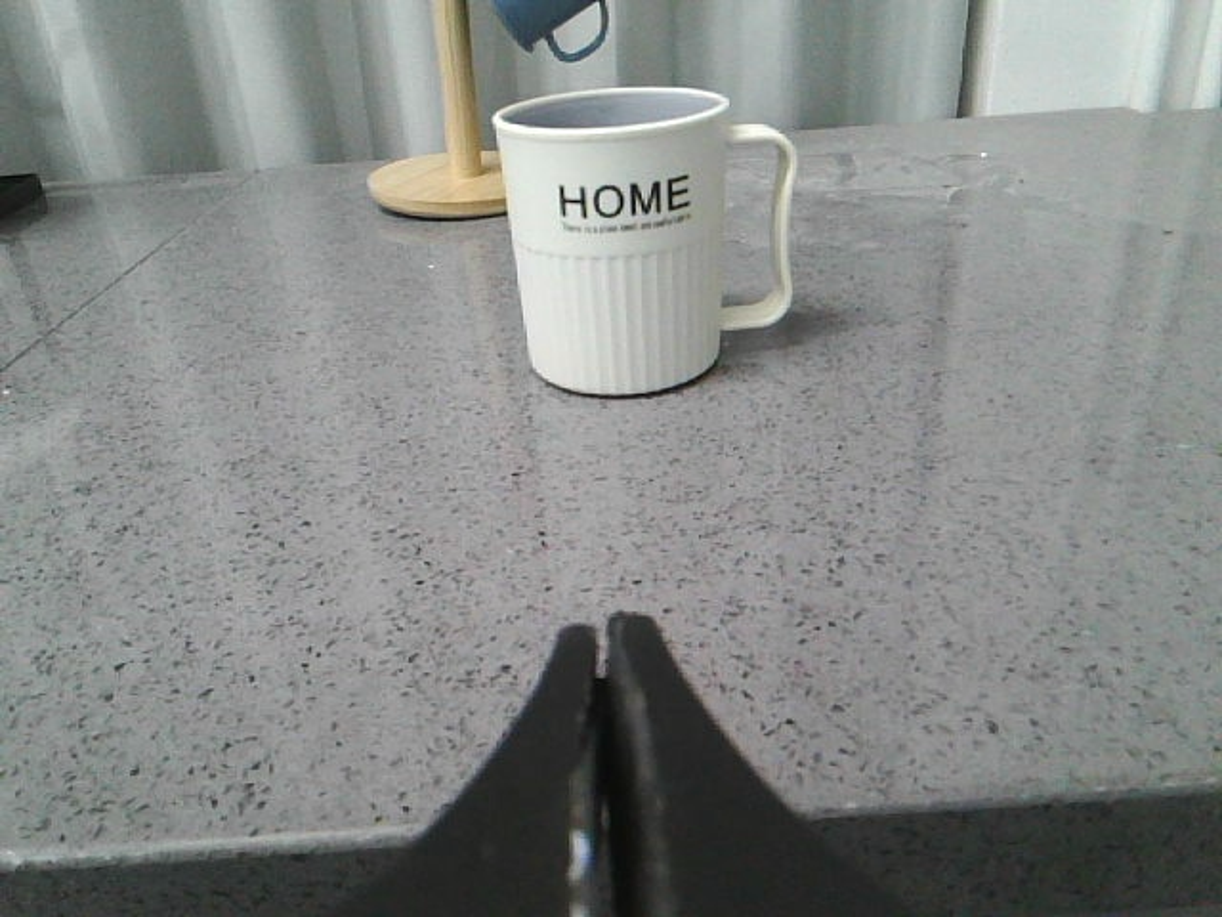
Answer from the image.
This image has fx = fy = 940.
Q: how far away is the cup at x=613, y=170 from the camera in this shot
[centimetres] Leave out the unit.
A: 30.2
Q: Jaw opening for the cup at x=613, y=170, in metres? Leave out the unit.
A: 0.103
